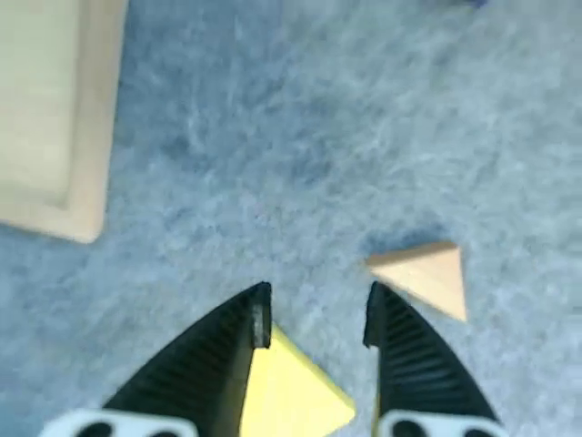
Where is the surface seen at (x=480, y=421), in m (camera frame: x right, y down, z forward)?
(0.033, 0.038, 0.077)

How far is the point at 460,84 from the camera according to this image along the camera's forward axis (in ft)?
0.464

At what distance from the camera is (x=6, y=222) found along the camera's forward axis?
0.502 feet

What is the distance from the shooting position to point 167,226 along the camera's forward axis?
155mm

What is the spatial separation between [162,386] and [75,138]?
9.7cm

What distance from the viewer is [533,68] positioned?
5.53 inches

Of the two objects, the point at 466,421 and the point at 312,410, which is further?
the point at 312,410

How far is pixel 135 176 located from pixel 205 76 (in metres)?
0.044

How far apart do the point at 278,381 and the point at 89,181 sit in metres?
0.109

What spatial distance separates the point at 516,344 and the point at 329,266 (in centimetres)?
9.1

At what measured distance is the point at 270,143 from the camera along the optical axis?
14.6 cm

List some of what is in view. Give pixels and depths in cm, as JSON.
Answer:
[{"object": "pale wooden triangle", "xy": [427, 277], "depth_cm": 15.7}, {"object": "yellow triangle", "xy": [292, 396], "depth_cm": 17.8}]

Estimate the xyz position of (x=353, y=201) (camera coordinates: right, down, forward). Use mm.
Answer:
(19, -7, 154)

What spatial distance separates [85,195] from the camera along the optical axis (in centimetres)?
14.4

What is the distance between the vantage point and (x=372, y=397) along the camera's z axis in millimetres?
187

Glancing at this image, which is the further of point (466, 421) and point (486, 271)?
point (486, 271)

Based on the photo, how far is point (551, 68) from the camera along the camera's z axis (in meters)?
0.141

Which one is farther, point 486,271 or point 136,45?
point 486,271
